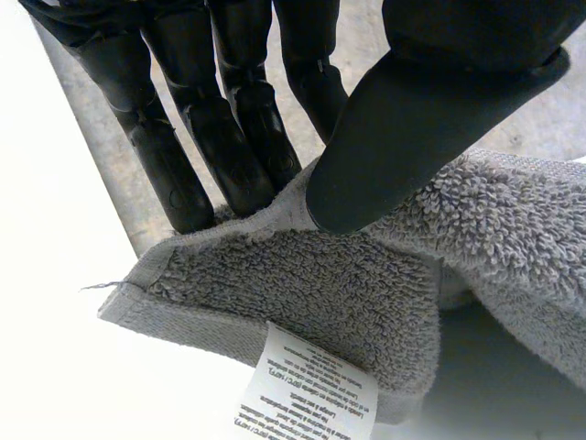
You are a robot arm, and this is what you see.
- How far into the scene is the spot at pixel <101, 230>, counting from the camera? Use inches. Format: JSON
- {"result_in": 24.1}
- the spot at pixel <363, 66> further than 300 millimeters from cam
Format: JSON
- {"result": true}
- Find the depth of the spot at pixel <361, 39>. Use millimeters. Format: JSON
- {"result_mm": 646}
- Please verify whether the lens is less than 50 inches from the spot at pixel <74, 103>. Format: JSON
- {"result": true}
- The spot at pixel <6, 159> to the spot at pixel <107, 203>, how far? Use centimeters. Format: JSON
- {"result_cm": 16.0}
